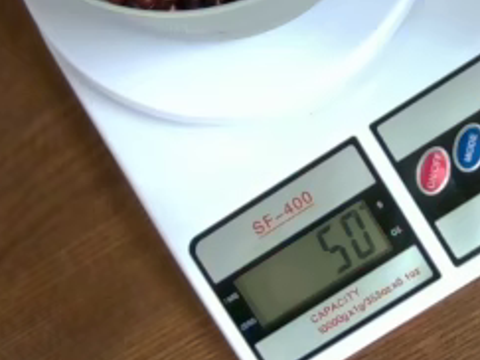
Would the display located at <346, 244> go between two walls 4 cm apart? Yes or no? yes
